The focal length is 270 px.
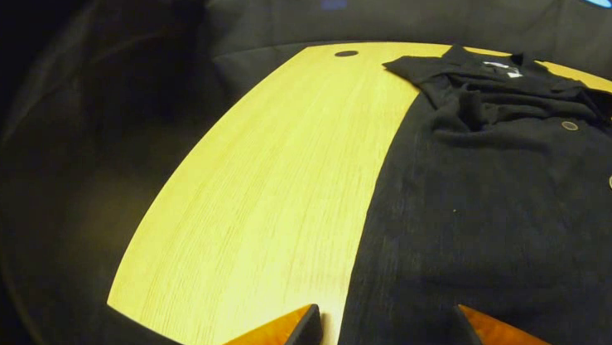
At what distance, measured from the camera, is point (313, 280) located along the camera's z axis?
150 millimetres

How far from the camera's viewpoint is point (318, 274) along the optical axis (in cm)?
15.2

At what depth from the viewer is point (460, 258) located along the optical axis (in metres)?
0.13

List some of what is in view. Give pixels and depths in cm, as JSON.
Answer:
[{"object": "yellow wooden table", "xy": [254, 186], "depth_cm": 23.4}, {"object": "black buttoned garment", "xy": [510, 219], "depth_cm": 13.3}]

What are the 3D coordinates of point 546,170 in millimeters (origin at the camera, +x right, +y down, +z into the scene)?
(197, -10, 151)

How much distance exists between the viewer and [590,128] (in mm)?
172

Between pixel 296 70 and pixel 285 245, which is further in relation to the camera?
pixel 296 70

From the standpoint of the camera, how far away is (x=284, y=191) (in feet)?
0.72

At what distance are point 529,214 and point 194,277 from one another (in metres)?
0.25

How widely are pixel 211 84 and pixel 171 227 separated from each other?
857 millimetres

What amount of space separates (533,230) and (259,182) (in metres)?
0.22

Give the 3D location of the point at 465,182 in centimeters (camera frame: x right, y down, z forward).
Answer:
(11.9, 0.6, 17.1)

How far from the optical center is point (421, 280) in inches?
4.93

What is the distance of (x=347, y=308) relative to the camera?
12.7 cm

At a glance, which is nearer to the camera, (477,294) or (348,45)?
(477,294)

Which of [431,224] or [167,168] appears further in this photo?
[167,168]

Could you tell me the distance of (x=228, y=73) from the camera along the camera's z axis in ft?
3.06

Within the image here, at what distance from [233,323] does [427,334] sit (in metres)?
0.12
